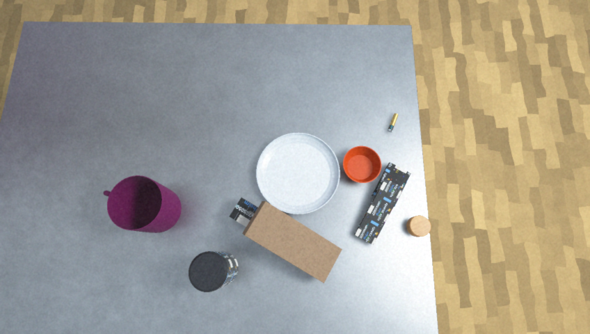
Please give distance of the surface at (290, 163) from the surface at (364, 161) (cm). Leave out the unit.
16.1
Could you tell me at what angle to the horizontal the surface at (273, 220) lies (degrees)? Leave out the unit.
16
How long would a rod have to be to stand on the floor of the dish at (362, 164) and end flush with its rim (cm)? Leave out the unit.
2.5
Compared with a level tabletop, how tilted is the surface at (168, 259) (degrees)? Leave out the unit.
0
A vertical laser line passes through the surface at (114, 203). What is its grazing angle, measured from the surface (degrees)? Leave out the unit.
0
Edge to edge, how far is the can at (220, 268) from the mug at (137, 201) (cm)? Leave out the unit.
10.0
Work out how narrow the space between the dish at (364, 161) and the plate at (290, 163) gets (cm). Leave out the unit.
0.9
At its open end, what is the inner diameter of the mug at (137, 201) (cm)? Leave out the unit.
9.6
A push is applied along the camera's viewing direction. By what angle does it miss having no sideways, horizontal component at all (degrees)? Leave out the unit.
14
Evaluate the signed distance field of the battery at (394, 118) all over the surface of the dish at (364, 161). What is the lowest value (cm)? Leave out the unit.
6.8
